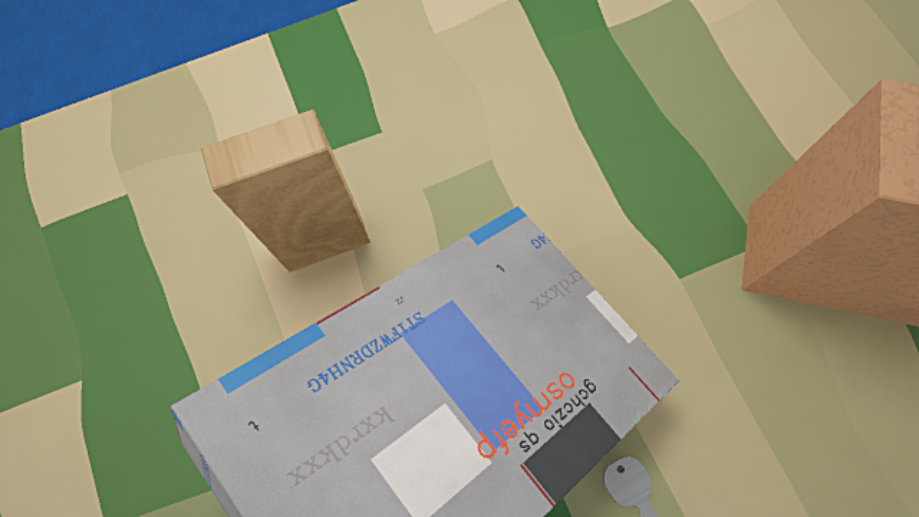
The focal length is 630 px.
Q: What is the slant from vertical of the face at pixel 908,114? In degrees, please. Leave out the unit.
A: 90
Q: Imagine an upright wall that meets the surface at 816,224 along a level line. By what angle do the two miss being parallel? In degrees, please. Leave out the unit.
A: 0
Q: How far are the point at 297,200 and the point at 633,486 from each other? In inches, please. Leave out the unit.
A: 9
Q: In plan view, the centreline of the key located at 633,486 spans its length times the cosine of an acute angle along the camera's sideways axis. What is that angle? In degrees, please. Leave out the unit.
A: 61
